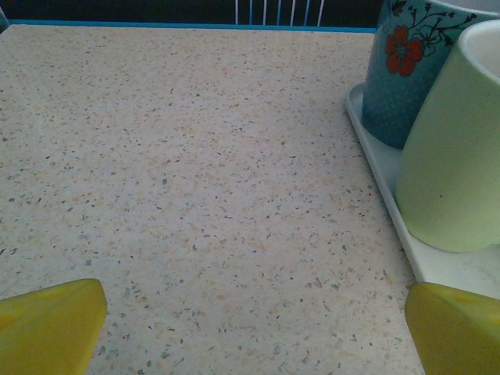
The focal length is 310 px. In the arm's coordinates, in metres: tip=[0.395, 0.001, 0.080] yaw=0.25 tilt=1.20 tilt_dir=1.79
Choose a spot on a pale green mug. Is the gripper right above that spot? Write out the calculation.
Pale green mug: pixel (453, 156)
Where the gripper would land: (246, 353)
Gap right in the image ≈ 0.089 m
Gap up in the image ≈ 0.064 m
Image right, in the arm's axes = (cos(yaw), sin(yaw)) = (cos(0.25), sin(0.25)) = (0.969, 0.247)
Image up, in the arm's axes = (-sin(yaw), cos(yaw)) = (-0.247, 0.969)
Move = gap right × image right + gap up × image up = 0.089 × (0.969, 0.247) + 0.064 × (-0.247, 0.969) = (0.070, 0.084) m
New position = tip + move = (0.395, 0.001) + (0.070, 0.084) = (0.465, 0.085) m
Length of the move = √(0.070² + 0.084²) = 0.109 m
Lined up (within 0.02 m)? 0.109 ≥ 0.02, so no
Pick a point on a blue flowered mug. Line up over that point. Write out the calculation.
Blue flowered mug: pixel (398, 78)
Where the gripper would land: (246, 353)
Gap right in the image ≈ 0.093 m
Gap up in the image ≈ 0.146 m
Image right, in the arm's axes = (cos(yaw), sin(yaw)) = (cos(0.25), sin(0.25)) = (0.969, 0.247)
Image up, in the arm's axes = (-sin(yaw), cos(yaw)) = (-0.247, 0.969)
Move = gap right × image right + gap up × image up = 0.093 × (0.969, 0.247) + 0.146 × (-0.247, 0.969) = (0.054, 0.164) m
New position = tip + move = (0.395, 0.001) + (0.054, 0.164) = (0.449, 0.165) m
Length of the move = √(0.054² + 0.164²) = 0.173 m
Already lined up (within 0.02 m)? 0.173 ≥ 0.02, so no
